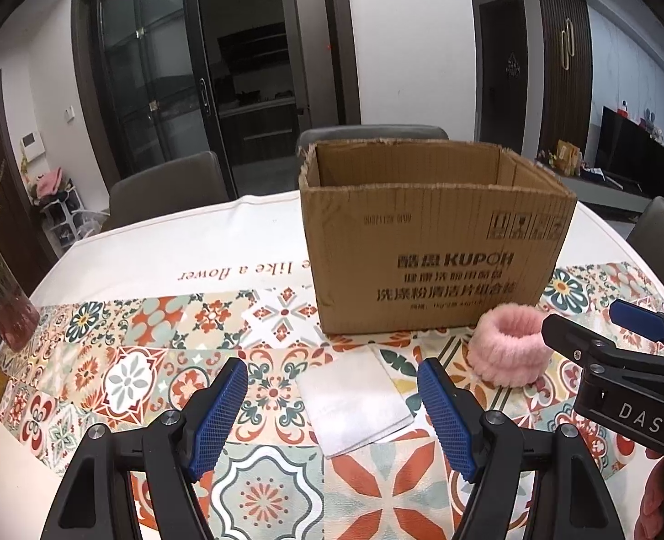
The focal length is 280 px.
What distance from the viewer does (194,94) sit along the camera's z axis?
44.48 inches

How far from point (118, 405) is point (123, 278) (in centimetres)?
26.7

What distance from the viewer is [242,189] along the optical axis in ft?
8.373

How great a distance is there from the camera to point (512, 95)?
200.7cm

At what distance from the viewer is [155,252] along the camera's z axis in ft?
1.475

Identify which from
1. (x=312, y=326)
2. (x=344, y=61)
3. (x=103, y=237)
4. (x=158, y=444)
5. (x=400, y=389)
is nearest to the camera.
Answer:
(x=158, y=444)

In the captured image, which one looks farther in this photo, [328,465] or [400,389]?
[400,389]

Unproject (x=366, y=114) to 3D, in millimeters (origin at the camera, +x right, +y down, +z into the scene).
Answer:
(159, -722, 1157)

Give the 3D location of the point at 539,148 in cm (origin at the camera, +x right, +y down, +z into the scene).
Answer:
(181.5, -110.4, 180.9)

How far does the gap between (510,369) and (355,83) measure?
1.271 metres

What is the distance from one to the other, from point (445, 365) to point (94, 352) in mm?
430

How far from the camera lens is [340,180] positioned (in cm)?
30.8

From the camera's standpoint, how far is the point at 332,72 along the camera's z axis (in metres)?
1.142

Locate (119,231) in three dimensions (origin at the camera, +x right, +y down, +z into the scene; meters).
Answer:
(-0.552, -0.109, 0.573)

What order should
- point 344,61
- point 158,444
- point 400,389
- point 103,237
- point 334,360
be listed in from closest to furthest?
point 158,444
point 400,389
point 334,360
point 103,237
point 344,61

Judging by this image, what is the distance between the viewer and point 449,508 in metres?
0.130

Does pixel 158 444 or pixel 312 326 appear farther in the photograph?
pixel 312 326

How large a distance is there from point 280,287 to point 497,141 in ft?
10.687

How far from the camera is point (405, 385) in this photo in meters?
0.218

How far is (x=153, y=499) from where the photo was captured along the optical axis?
0.038 m

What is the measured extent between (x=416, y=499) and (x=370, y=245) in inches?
7.40

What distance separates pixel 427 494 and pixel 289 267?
29.9 centimetres

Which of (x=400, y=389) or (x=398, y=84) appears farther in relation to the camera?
(x=398, y=84)
